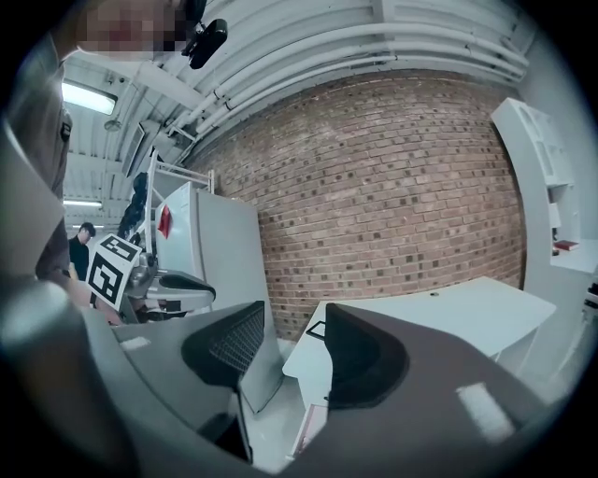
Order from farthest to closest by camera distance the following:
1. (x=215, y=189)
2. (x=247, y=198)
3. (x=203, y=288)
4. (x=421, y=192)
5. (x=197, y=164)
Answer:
1. (x=197, y=164)
2. (x=215, y=189)
3. (x=247, y=198)
4. (x=421, y=192)
5. (x=203, y=288)

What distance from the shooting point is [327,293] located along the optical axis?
35.95 inches

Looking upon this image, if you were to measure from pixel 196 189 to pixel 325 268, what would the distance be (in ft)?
2.848

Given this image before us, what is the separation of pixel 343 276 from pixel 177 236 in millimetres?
961

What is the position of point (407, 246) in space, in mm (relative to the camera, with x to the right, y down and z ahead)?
(666, 67, 724)

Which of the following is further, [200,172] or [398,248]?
[200,172]

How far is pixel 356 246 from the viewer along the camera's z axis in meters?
0.843

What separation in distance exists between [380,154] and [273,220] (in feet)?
2.906

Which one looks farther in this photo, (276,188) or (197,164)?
(197,164)

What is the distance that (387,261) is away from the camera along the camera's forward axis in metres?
0.772

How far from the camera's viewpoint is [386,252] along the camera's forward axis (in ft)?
2.542

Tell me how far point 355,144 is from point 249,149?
91.3 cm

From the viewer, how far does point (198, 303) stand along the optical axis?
0.593ft

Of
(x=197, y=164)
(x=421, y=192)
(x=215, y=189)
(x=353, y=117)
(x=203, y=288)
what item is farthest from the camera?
(x=197, y=164)

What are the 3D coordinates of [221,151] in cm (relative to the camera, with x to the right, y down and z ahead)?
(-82.9, -92.4, 130.1)

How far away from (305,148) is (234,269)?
37.65 inches

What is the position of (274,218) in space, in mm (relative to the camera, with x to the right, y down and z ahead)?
(-178, -130, 1056)

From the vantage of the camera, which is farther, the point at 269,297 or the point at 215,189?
the point at 215,189

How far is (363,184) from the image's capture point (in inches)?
32.15

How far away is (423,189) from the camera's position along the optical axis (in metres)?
0.674

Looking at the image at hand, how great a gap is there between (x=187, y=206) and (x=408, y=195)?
1188 millimetres

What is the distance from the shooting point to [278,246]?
104.5cm

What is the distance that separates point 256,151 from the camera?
3.669 ft
